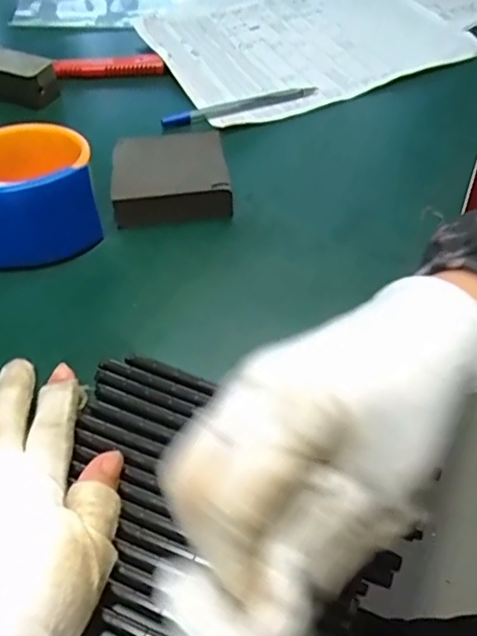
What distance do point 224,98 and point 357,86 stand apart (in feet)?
0.406

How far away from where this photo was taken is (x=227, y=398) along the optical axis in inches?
7.43

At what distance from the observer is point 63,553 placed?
22.5 cm

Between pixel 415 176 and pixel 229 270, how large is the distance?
0.532 ft

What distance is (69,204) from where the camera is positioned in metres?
0.363

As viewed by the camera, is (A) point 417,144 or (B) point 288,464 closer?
(B) point 288,464

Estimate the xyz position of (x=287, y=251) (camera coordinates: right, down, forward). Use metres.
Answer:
(0.033, -0.045, 0.378)

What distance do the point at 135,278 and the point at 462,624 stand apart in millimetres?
349

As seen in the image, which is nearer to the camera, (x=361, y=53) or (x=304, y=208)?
(x=304, y=208)

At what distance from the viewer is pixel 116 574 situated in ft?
0.818

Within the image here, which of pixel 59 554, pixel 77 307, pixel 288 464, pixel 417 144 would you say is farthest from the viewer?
pixel 417 144

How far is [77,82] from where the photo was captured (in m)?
0.541

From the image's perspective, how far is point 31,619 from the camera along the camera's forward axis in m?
0.206

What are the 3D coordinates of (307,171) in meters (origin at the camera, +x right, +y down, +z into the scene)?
(0.053, -0.112, 0.432)

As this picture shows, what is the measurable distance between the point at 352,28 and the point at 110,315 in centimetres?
42.0

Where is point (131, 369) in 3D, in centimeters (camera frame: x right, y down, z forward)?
(-5.8, 2.8, 31.5)

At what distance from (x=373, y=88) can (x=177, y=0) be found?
0.268m

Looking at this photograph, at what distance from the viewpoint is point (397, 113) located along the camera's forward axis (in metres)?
0.483

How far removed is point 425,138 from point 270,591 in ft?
1.284

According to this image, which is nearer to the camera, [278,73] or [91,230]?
[91,230]

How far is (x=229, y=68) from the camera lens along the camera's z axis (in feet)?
1.760

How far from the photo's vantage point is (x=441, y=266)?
0.223m

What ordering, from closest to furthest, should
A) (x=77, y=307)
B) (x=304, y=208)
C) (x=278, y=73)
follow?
(x=77, y=307)
(x=304, y=208)
(x=278, y=73)
